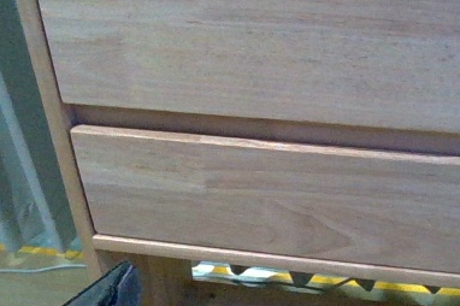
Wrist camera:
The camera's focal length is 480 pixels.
How much further along its pointing direction must the tool tip go to reach the level of the drawer fronts at 359,43? Use a full sentence.
Along the tool axis, the drawer fronts at 359,43 sits beyond the tool tip by 30.2 cm.
What is the lateral distance, with direction, from the gripper tips to the drawer fronts at 359,43? Use a full sentence.
Compared with the fingertips, the drawer fronts at 359,43 sits off to the side by 4.9 cm right.
